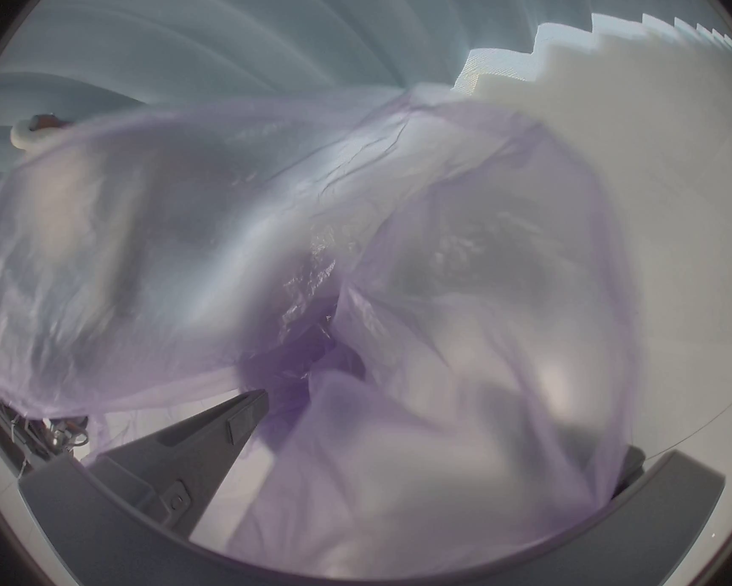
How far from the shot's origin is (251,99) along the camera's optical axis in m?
0.320

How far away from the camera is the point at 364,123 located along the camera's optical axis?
1.291 feet

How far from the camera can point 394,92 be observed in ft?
1.212

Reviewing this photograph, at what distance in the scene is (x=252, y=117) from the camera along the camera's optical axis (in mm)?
341

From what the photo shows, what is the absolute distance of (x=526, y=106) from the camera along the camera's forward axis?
0.844 ft

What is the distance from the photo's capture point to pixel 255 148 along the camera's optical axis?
0.364 meters

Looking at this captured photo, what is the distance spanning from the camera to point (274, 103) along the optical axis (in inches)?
13.66

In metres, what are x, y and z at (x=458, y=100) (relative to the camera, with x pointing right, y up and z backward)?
(0.188, 0.397, -0.336)

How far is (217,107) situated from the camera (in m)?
0.289

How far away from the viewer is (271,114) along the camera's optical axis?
35.3 centimetres
